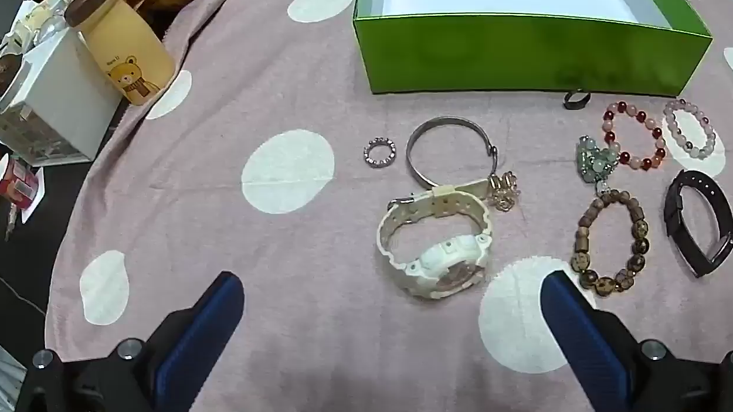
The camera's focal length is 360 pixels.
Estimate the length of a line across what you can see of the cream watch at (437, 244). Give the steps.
Real span ~ 6.0 cm
Endpoints: (421, 194), (453, 294)
Span in pixels = sqrt((453 - 421)**2 + (294 - 194)**2) = 105 px
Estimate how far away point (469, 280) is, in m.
0.190
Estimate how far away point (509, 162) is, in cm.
23.4
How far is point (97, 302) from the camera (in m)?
0.211
